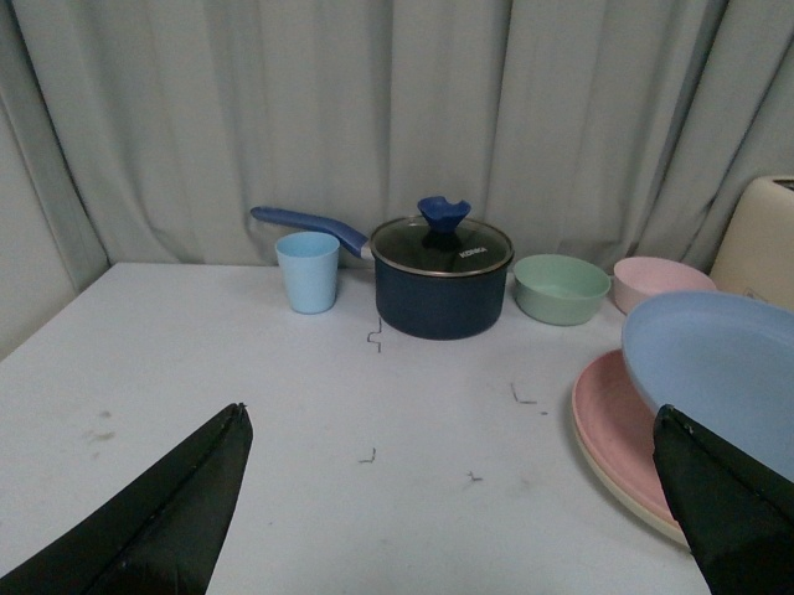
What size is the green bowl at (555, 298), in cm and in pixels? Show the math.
True size ≈ 11.4 cm
Edge pixels: (516, 290), (608, 290)
Size in pixels = 608 - 516 = 92 px
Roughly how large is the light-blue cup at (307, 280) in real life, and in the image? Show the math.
True size ≈ 10.3 cm
Edge pixels: (307, 232), (307, 312)
Size in pixels = 312 - 232 = 80 px
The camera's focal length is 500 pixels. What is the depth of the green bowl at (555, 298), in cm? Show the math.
Depth = focal length * true size / size in pixels = 500 * 11.4 / 92 = 62.0 cm
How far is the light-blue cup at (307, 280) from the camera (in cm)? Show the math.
Depth = focal length * true size / size in pixels = 500 * 10.3 / 80 = 64.4 cm
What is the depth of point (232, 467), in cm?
9.2
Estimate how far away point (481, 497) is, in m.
0.392
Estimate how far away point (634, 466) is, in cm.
40.0
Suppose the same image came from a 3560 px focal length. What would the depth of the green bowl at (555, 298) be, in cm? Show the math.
Depth = focal length * true size / size in pixels = 3560 * 11.4 / 92 = 441.1 cm
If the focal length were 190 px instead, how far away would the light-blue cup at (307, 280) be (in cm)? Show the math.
Depth = focal length * true size / size in pixels = 190 * 10.3 / 80 = 24.5 cm
